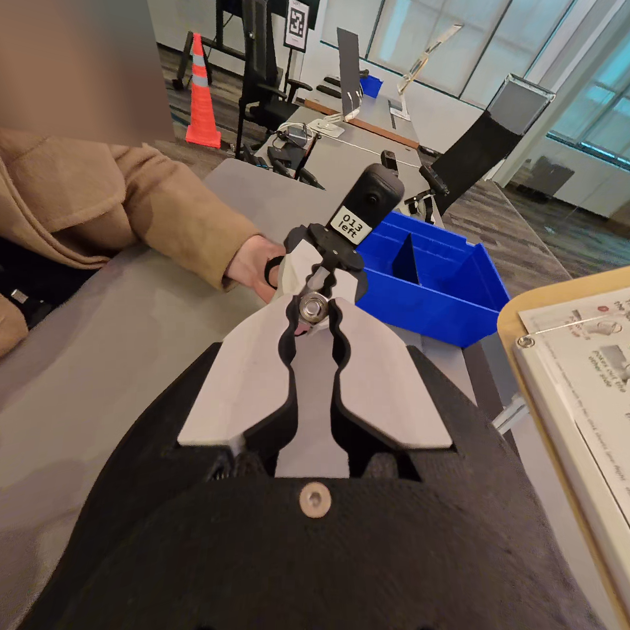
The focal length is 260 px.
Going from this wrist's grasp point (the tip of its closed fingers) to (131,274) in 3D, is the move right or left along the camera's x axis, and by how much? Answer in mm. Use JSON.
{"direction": "left", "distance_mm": 258}

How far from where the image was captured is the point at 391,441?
64 millimetres

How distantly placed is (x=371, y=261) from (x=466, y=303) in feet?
0.76

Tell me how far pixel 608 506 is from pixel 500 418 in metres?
0.14

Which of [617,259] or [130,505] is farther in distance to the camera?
[617,259]

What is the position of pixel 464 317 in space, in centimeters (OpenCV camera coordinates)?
(22.6, 0.3, 39.9)

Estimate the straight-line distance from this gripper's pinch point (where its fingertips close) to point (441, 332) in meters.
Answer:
0.37

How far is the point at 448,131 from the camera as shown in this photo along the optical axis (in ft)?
14.06

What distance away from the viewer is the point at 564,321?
0.23 metres

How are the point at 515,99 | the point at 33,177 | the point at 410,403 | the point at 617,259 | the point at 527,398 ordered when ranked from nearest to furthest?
the point at 410,403 < the point at 527,398 < the point at 33,177 < the point at 515,99 < the point at 617,259

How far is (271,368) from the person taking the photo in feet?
0.28

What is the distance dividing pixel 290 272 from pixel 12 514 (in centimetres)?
28.2

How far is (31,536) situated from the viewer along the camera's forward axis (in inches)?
7.78

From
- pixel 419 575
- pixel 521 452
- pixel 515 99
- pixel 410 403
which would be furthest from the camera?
pixel 515 99

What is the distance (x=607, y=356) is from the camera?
0.665ft

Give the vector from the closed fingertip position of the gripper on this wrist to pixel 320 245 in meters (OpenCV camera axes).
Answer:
(0.004, -0.061, 0.115)

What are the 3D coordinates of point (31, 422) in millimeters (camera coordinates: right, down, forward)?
(-257, 97, 239)

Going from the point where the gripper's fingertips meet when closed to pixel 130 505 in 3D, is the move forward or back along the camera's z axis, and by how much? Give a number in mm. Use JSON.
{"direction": "back", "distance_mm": 92}

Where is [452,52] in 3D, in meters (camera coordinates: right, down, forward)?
(1.937, -3.696, 3.728)

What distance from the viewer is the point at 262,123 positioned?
212.4cm

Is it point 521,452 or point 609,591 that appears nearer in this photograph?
point 609,591

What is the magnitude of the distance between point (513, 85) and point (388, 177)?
1.77 meters

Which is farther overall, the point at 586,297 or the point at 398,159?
the point at 398,159

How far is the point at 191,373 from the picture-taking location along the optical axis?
0.08 metres

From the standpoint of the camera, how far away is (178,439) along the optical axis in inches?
2.53

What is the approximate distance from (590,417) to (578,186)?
20.320 feet

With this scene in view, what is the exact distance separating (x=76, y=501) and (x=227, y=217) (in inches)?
12.82
